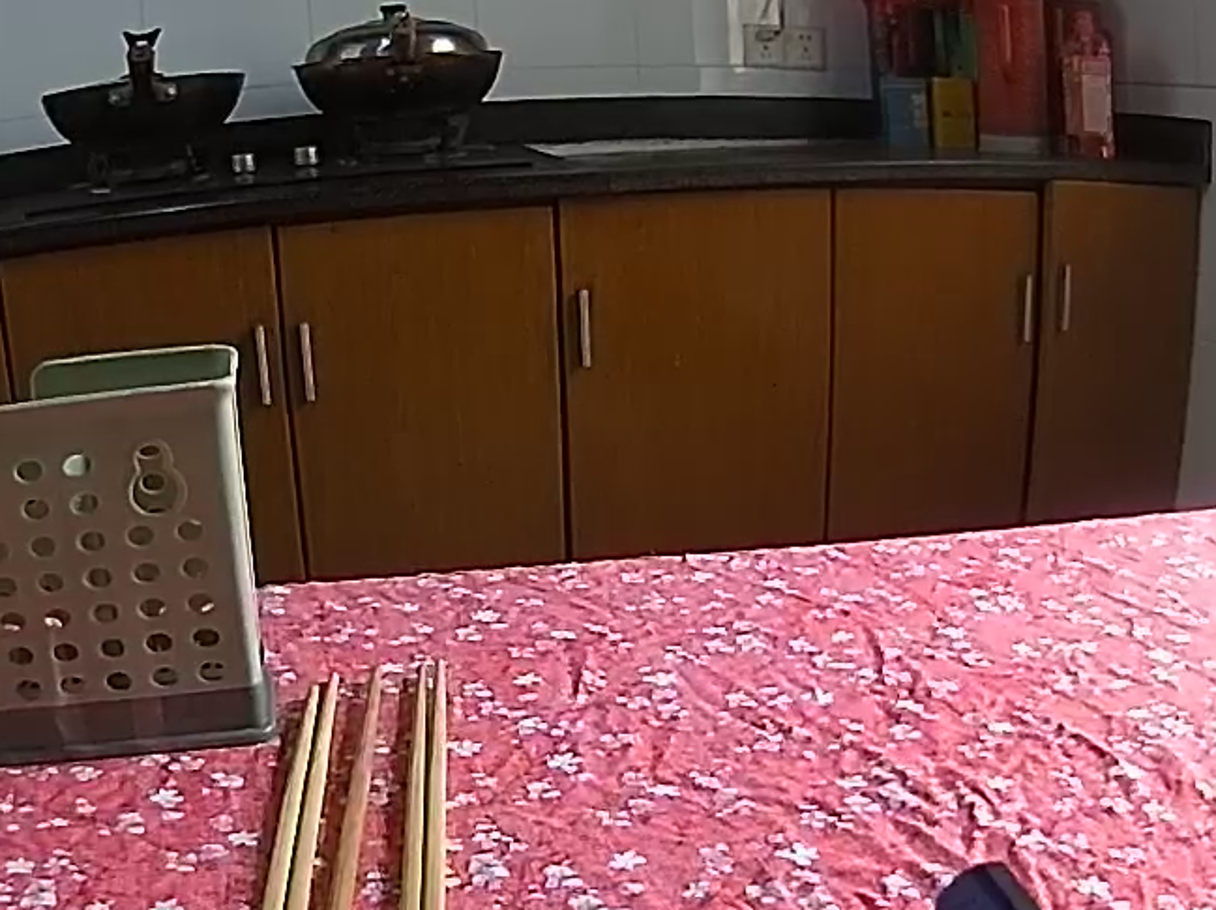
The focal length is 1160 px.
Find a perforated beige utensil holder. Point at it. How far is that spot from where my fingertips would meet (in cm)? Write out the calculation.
Where the fingertips would meet: at (461, 870), depth ≈ 12.9 cm
Perforated beige utensil holder: at (75, 523), depth ≈ 40.1 cm
Ahead = object depth − fingertip depth = 40.1 − 12.9 = 27.2 cm
Right of the fingertips ≈ -13.6 cm
Down from the fingertips ≈ -4.7 cm
Total distance = √(ahead² + right² + down²) = √(27.2² + (-13.6)² + (-4.7)²) = 30.8 cm
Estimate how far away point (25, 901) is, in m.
0.35
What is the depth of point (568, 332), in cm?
159.0
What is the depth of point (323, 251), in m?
1.50
